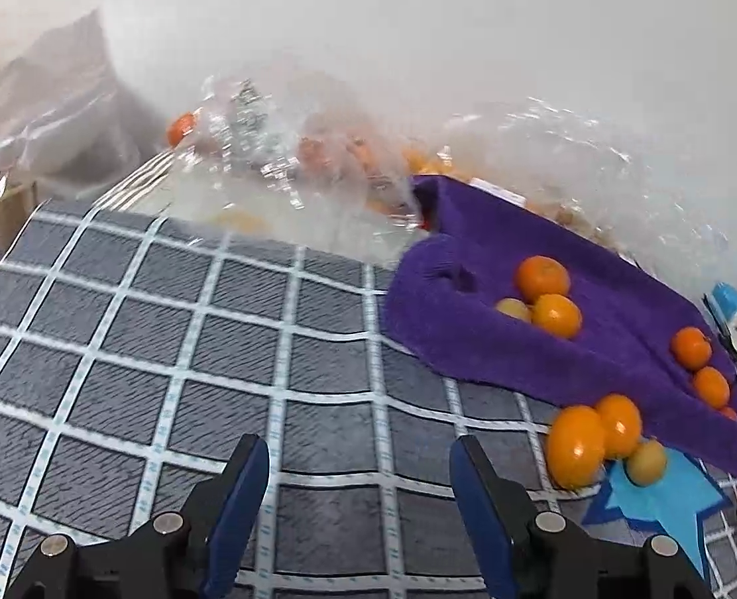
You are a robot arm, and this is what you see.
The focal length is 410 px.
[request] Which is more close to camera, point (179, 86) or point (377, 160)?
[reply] Point (377, 160)
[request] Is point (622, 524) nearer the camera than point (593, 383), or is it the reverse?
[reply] Point (622, 524)
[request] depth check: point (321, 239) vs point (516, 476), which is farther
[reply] Point (321, 239)
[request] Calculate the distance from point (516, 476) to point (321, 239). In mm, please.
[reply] Around 190mm
